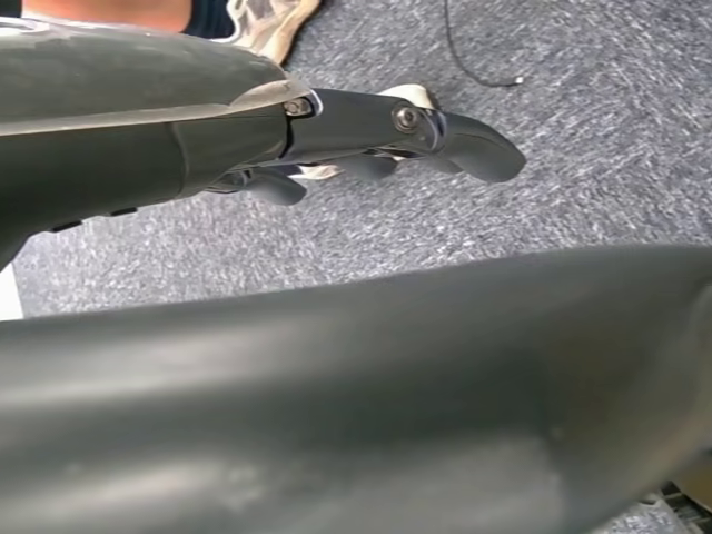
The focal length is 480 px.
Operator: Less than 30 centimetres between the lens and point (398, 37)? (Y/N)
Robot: N
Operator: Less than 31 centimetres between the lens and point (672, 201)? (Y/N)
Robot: N
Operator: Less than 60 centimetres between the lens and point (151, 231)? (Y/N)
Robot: N
